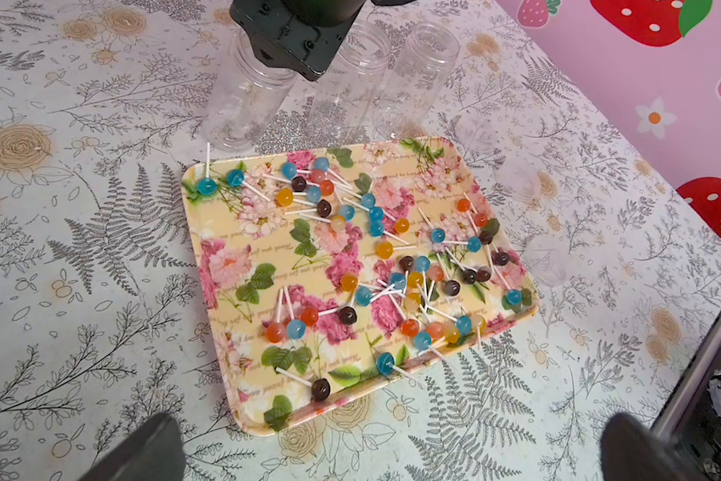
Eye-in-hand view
To center on the tray at column 238, row 357, the arm must translate left.
